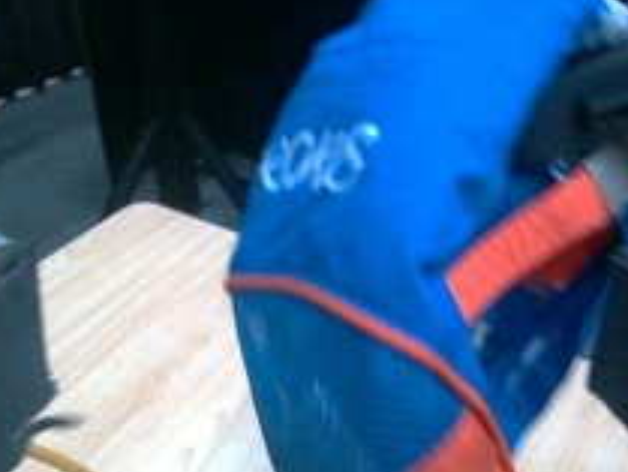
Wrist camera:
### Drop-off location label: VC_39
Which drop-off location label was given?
The drop-off location label given is VC_39.

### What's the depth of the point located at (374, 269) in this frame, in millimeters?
about 101 millimeters

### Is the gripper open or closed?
It isn't clear from this photo whether the gripper is open or closed.

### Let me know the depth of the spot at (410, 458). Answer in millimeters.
about 100 millimeters

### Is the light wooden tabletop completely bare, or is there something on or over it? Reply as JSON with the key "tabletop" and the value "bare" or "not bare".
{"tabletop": "not bare"}

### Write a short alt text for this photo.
Blurry blue bag above a wooden table

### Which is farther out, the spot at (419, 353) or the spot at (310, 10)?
the spot at (310, 10)

